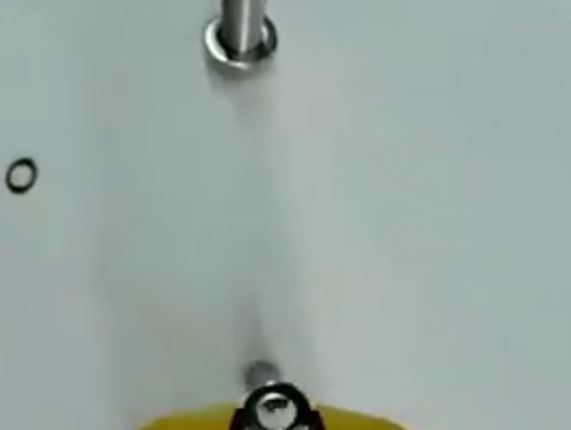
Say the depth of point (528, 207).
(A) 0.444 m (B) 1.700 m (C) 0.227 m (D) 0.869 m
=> C
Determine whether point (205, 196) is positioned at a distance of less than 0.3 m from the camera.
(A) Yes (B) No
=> A
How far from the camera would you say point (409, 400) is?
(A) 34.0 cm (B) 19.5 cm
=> B
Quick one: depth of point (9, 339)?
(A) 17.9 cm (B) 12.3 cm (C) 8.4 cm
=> A
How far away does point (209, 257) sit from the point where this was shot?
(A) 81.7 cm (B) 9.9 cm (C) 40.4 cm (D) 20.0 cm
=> D
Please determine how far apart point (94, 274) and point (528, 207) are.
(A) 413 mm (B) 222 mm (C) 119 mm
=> B
